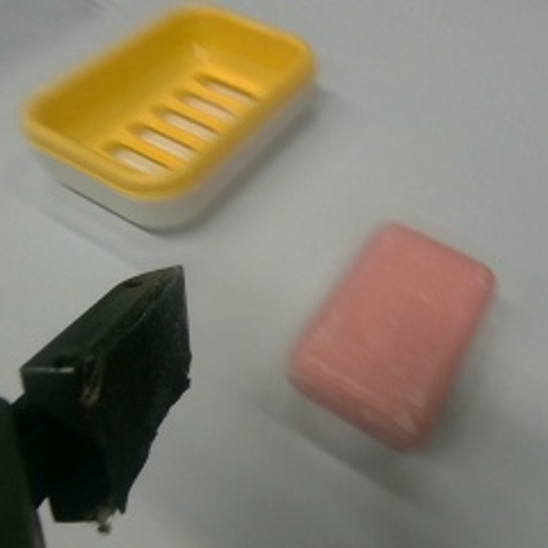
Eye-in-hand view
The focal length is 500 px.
[request] The soap bar lands on which side, left or right, if the image is flipped top-to-bottom?
[reply] Right.
[request] Would a sleeve tailored to the soap bar be too loose on the yellow dish at (x=172, y=108)?
[reply] No.
[request] Which one would leave more free room on a small plate if set down on it, the yellow dish at (x=172, y=108) or the soap bar?
[reply] The soap bar.
[request] If I pad the canvas so the soap bar ends up centred, which side needs no padding, left or right?
[reply] Left.
